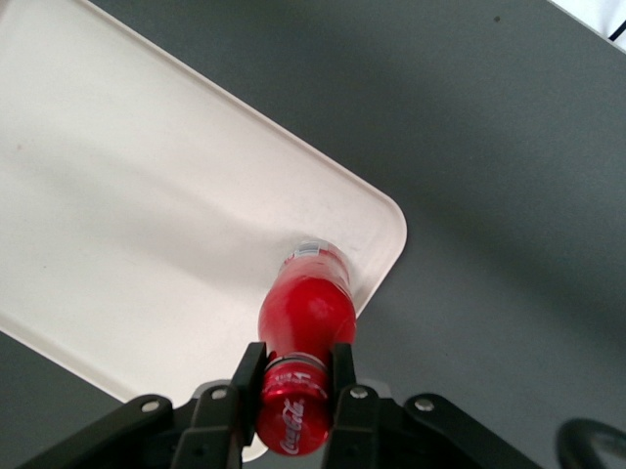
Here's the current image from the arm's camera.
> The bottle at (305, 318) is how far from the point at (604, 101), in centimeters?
31.9 centimeters
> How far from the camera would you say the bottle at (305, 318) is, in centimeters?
16.5 centimeters
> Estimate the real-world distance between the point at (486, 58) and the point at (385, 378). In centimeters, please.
28.3 centimeters
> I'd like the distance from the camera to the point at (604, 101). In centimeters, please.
30.9 centimeters
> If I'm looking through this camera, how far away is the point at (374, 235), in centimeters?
31.5 centimeters
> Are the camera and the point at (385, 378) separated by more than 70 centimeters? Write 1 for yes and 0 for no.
0
